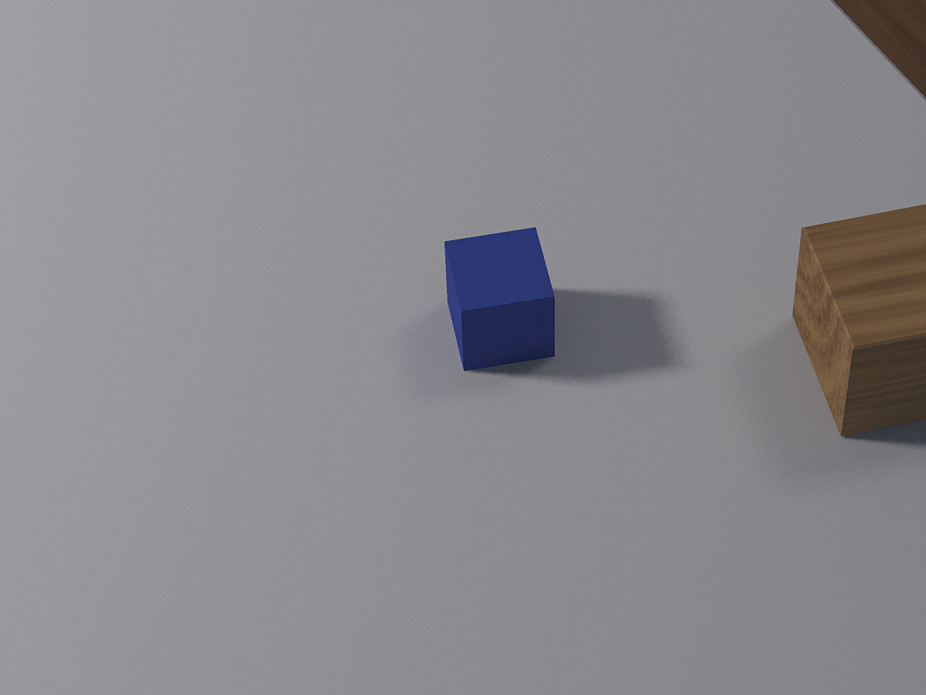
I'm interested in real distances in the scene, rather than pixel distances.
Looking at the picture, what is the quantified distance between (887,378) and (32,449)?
0.183 meters

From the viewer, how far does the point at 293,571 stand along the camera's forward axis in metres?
0.539

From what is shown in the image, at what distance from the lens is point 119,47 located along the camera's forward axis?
639 millimetres

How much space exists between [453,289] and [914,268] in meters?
0.099

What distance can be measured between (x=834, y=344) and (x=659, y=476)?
4.6 centimetres

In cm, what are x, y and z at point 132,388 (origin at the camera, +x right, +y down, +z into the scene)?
(-7.2, 0.9, 57.1)

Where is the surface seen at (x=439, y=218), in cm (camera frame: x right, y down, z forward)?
(-0.5, -3.0, 60.0)

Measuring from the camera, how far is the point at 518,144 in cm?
61.4

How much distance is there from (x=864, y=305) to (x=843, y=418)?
0.026 metres

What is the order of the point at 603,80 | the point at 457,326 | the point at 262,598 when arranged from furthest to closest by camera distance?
1. the point at 603,80
2. the point at 457,326
3. the point at 262,598

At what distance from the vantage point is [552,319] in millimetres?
563

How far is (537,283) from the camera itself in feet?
1.836

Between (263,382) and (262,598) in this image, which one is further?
(263,382)

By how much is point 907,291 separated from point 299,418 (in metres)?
0.132

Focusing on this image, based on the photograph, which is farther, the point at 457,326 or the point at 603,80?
the point at 603,80

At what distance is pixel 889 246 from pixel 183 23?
19.3 centimetres

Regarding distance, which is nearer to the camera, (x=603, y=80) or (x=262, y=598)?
(x=262, y=598)

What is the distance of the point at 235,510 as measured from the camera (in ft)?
1.801

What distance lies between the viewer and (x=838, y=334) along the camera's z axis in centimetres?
54.2

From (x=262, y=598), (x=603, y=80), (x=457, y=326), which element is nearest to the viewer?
(x=262, y=598)

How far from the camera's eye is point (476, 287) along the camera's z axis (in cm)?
55.9

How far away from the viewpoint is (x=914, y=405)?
1.815 ft

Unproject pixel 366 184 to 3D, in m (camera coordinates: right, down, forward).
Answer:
(-0.022, -0.038, 0.607)
